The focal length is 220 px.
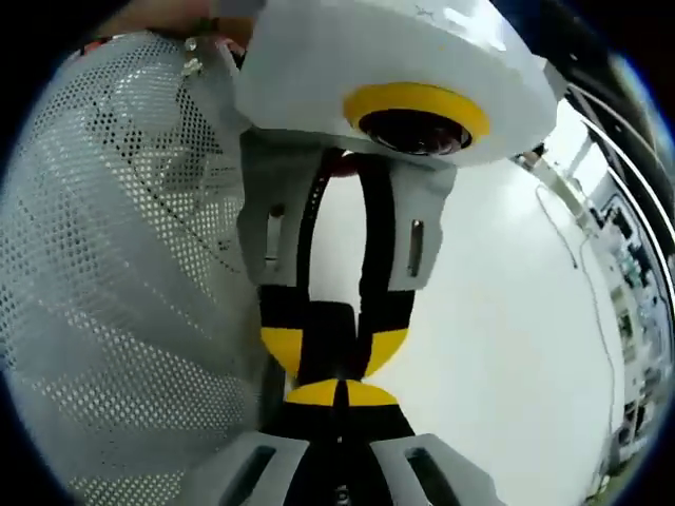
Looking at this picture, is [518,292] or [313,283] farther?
[518,292]

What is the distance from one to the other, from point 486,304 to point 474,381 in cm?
8.4

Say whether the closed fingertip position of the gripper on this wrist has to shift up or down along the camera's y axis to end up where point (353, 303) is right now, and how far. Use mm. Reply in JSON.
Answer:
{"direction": "up", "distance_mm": 32}

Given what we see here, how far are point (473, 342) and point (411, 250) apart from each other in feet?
0.419

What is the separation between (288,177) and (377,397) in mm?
96

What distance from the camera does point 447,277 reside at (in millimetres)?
200

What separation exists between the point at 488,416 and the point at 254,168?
24.2 cm

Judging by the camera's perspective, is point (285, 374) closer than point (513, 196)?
Yes

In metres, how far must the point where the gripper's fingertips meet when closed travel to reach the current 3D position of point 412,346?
0.056

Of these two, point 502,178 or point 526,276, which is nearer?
point 526,276

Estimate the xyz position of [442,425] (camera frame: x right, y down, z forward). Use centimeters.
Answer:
(8.0, 11.7, 12.7)

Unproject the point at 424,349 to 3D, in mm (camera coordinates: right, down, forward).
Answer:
(68, 61, 159)

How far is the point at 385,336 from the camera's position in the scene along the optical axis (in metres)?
0.124

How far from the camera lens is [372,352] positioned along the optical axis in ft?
0.418

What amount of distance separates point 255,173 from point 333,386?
0.097m

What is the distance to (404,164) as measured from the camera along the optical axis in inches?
3.34

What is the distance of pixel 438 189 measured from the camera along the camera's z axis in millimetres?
92

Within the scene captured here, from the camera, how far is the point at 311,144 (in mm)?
70

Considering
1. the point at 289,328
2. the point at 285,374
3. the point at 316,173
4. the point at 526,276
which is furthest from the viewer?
the point at 526,276

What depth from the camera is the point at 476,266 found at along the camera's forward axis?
218 mm

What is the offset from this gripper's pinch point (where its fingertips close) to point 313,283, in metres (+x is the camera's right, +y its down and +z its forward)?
(-0.030, -0.047, 0.044)

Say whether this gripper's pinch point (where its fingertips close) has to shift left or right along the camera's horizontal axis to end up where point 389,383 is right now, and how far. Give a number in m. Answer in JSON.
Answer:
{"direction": "right", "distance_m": 0.025}

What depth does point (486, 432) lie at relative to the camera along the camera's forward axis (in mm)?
124

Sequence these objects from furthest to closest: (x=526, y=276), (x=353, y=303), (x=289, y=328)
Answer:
(x=526, y=276) > (x=353, y=303) > (x=289, y=328)

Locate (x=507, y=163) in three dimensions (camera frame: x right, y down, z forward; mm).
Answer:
(569, -363, 519)

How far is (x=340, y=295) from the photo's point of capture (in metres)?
0.170

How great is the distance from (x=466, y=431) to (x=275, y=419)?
0.161 meters
